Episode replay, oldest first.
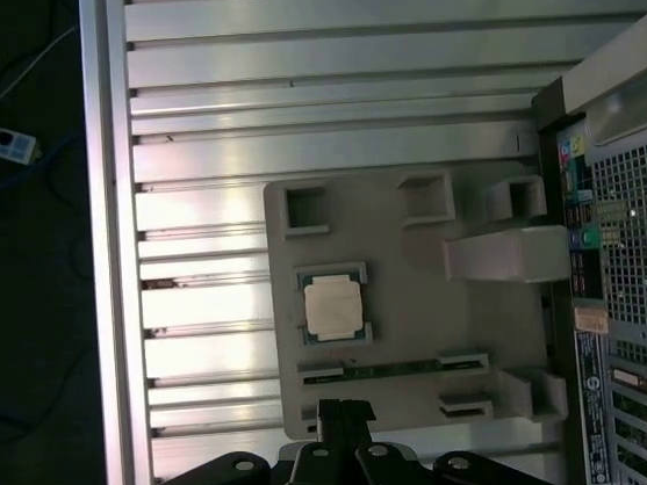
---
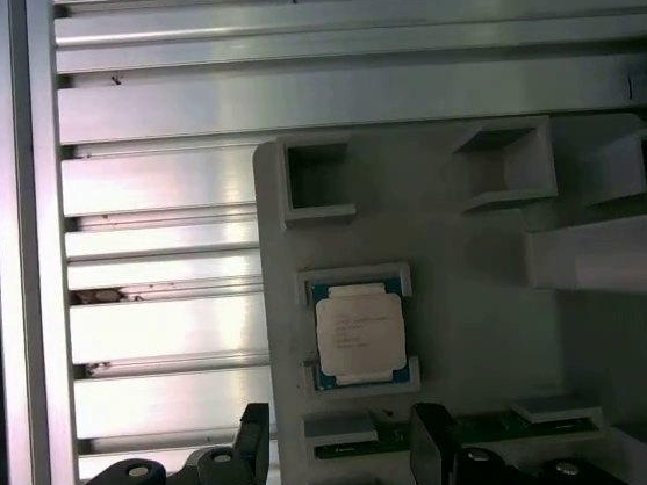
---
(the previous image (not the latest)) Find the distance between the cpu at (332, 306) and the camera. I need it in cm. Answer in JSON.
{"value_cm": 35.3}

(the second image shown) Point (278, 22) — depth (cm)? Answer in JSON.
{"value_cm": 25.6}

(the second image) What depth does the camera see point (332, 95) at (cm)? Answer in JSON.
{"value_cm": 25.4}

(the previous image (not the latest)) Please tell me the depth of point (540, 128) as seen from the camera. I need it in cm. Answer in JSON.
{"value_cm": 36.7}

